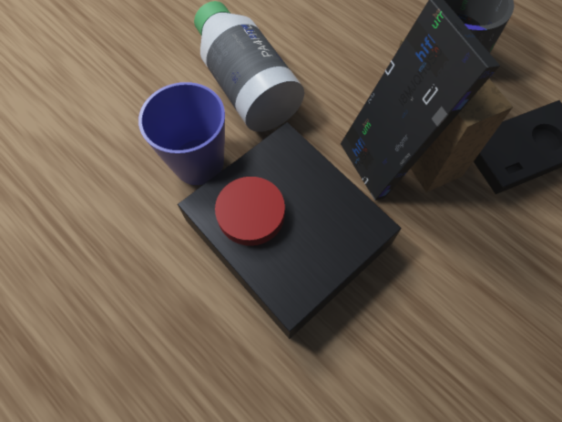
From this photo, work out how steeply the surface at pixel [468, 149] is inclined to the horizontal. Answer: 90°
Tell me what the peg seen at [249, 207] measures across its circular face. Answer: 4 cm
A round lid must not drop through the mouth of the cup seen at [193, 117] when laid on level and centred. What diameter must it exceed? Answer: 5 cm
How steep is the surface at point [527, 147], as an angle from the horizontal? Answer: 0°
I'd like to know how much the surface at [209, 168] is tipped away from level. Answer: 81°
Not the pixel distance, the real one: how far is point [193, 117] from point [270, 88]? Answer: 6 cm
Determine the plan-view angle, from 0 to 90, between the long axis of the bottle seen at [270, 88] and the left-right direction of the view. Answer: 59°
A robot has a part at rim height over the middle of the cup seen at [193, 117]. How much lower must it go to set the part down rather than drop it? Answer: 5 cm
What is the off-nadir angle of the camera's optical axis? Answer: 24°
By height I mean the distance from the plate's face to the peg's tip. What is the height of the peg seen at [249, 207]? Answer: 1 cm
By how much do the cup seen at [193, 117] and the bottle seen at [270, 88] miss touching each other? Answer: 2 cm
